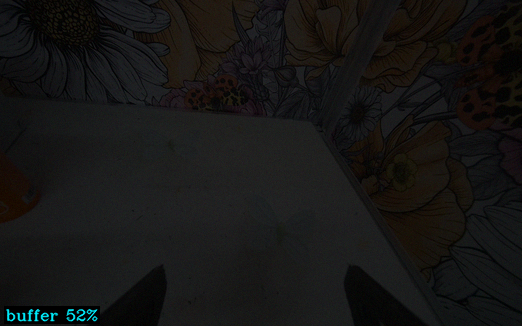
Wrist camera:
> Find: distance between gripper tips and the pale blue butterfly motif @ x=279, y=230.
0.171 m
